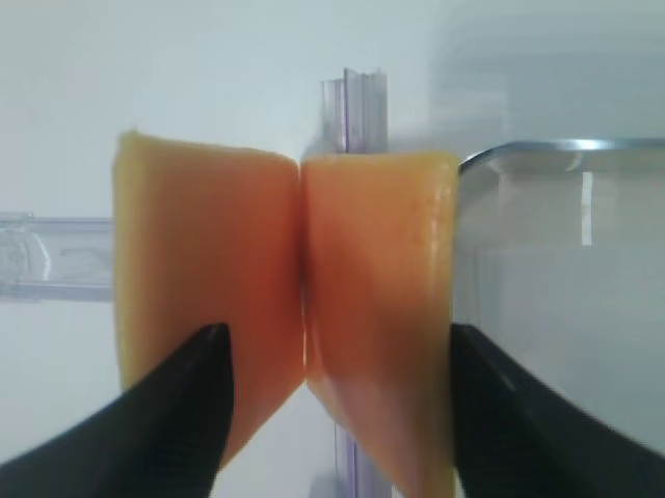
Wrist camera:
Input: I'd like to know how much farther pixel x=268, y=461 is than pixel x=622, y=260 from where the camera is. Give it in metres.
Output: Approx. 0.043 m
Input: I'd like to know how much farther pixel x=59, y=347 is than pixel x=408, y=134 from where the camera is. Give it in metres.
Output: Approx. 0.049 m
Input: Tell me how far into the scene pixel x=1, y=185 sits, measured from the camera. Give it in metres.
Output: Approx. 0.217 m
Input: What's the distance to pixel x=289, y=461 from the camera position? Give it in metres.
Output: Approx. 0.211 m
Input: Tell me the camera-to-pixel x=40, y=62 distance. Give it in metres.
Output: Approx. 0.203 m
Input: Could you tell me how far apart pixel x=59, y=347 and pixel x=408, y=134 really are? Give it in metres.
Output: Approx. 0.176 m
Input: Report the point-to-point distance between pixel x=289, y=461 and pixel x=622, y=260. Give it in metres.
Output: Approx. 0.148 m
